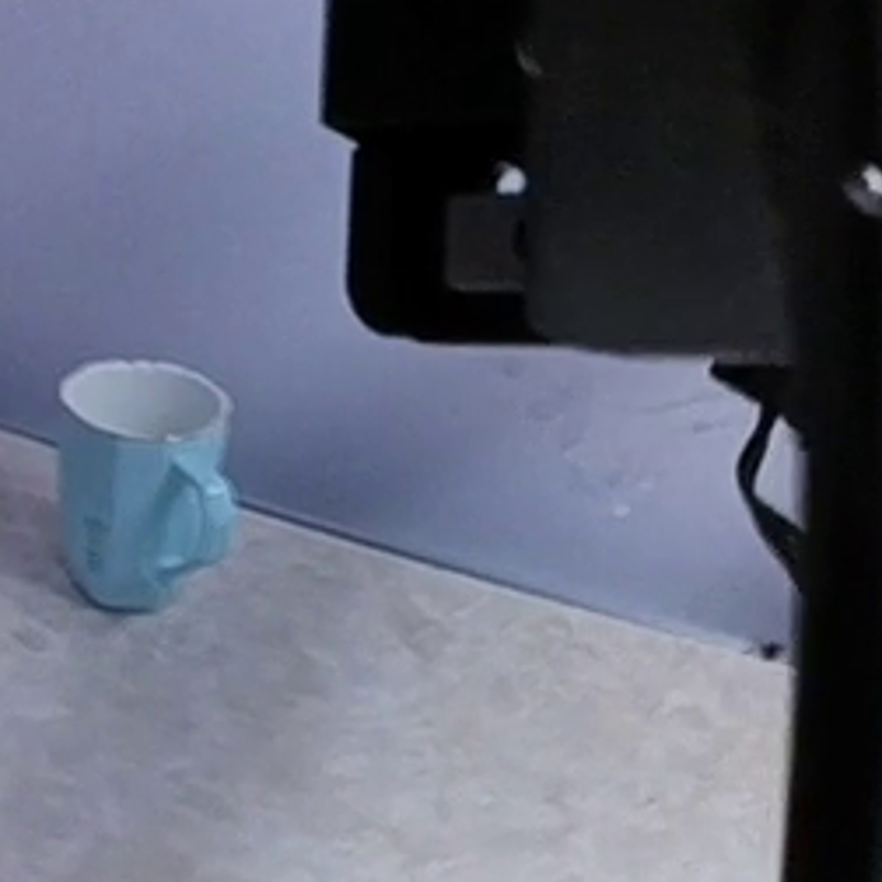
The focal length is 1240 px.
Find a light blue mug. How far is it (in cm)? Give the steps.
Location: (145, 421)
Opposite edges: (148, 362), (148, 610)
Size in pixels = 610 - 362 = 248 px
Physical size ≈ 12.8 cm
Depth = focal length × physical size / size in pixels = 1240 × 12.8 / 248 = 64.0 cm
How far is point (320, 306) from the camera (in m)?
0.77
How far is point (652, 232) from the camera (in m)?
0.07
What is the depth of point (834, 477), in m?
0.06
